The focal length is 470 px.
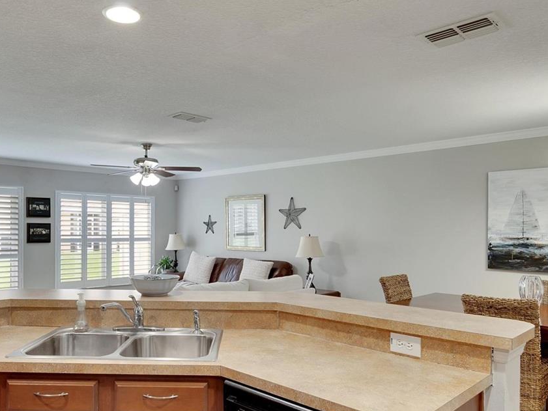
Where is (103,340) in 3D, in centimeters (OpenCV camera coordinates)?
(-89, 70, 235)

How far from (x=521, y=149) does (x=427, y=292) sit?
70.2 inches

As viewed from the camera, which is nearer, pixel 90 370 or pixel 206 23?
pixel 90 370

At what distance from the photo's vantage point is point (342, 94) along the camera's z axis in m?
3.57

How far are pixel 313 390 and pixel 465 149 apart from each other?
4396mm

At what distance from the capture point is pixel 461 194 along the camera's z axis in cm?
535

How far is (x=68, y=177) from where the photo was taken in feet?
24.0

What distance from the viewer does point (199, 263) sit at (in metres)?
7.81

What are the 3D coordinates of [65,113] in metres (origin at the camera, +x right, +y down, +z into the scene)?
(-1.80, -0.79, 3.97)

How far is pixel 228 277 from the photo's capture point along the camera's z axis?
7.36m

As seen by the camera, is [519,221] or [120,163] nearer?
[519,221]

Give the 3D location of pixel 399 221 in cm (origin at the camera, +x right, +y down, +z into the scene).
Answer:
(148, 20, 585)

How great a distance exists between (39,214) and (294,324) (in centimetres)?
580

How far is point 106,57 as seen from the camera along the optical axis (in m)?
2.74

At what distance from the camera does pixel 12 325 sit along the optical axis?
2420mm

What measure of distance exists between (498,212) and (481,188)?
313 millimetres

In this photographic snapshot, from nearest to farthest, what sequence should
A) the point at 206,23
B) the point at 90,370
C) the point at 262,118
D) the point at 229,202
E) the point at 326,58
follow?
the point at 90,370 → the point at 206,23 → the point at 326,58 → the point at 262,118 → the point at 229,202

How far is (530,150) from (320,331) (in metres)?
3.61

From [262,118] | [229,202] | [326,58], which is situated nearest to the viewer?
[326,58]

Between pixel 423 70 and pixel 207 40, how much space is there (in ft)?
4.48

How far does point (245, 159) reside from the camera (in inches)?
267

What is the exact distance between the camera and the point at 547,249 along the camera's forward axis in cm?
474
